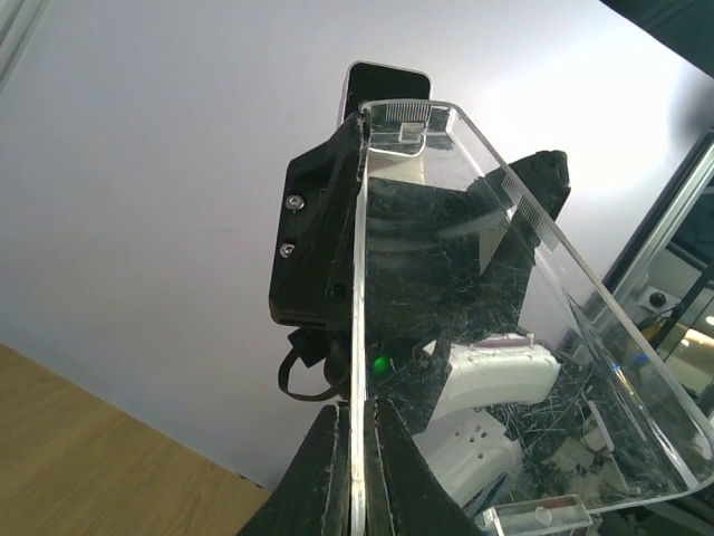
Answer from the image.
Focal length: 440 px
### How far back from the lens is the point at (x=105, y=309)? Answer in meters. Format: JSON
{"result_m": 0.696}

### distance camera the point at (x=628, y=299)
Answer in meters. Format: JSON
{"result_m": 0.722}

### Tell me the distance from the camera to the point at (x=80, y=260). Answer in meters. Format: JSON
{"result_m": 0.688}

